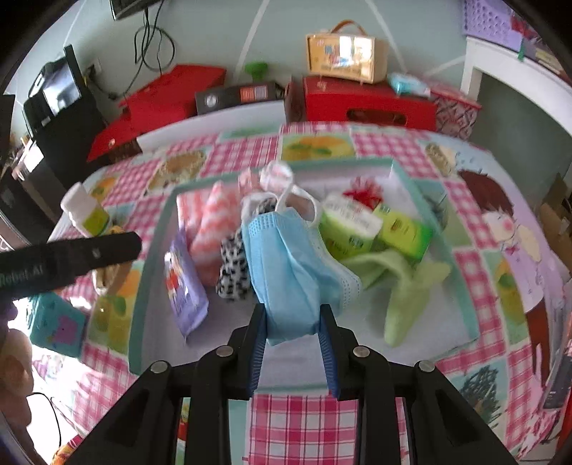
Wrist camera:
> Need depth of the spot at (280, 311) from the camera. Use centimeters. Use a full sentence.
From the lens, the spot at (280, 311) is about 11 centimeters away.
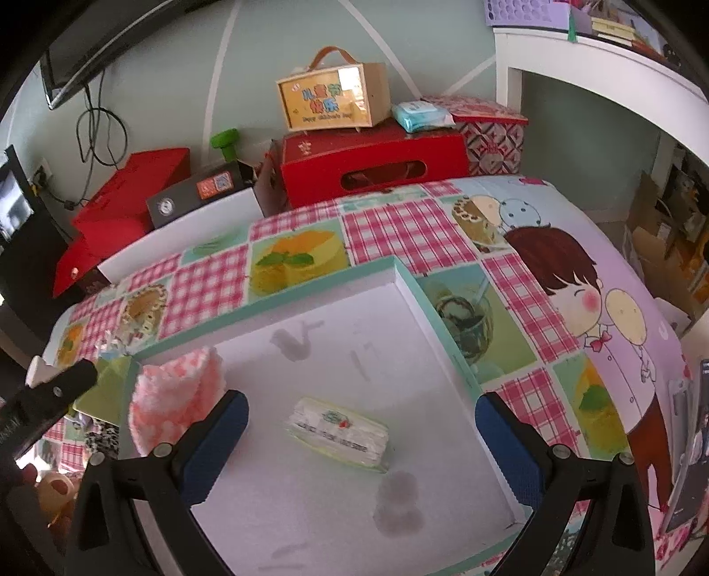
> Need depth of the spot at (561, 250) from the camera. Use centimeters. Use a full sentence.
From the lens, the spot at (561, 250) is about 24 centimeters away.
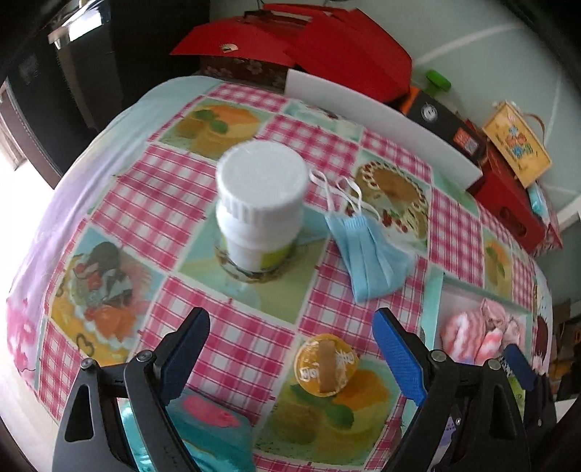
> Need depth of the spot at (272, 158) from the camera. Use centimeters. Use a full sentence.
From the lens, the spot at (272, 158) is about 12 centimeters away.
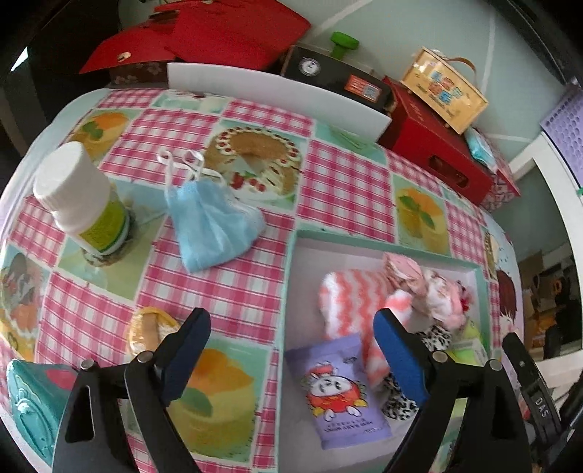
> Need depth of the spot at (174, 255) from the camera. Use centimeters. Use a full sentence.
From the lens, the spot at (174, 255) is about 18 centimeters away.
